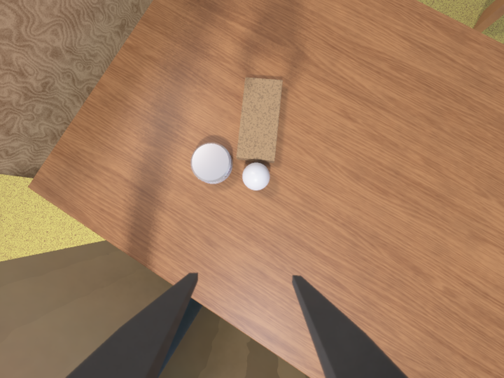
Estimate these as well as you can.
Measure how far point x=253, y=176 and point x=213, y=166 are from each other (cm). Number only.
9
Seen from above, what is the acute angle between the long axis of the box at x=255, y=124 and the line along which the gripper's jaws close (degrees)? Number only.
86
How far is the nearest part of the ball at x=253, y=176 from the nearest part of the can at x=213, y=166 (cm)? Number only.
3
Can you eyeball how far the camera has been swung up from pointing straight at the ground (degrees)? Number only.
5
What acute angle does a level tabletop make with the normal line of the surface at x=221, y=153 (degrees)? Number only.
89
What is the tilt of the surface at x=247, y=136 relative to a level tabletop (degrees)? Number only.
0
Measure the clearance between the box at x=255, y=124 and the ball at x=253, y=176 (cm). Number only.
1
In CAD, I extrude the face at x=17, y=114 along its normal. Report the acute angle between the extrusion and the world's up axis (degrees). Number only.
90
